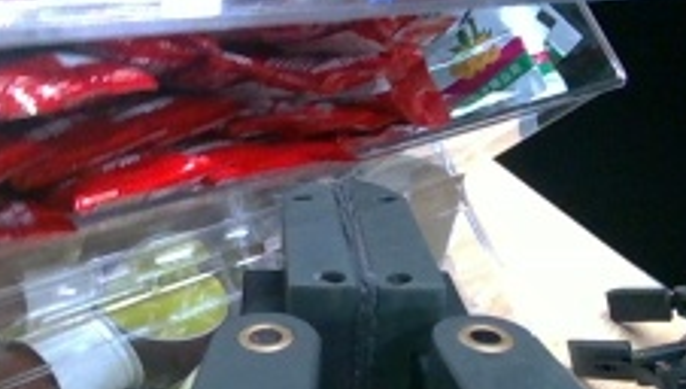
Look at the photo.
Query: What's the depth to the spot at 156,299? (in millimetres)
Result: About 238 mm.
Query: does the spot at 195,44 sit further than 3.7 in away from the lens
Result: Yes.
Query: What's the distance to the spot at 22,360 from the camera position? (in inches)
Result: I'd say 8.3 in.
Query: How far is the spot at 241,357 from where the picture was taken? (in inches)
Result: I'd estimate 2.8 in.
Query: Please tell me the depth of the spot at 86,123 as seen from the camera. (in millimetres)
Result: About 111 mm.
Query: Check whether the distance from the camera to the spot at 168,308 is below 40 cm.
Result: Yes.
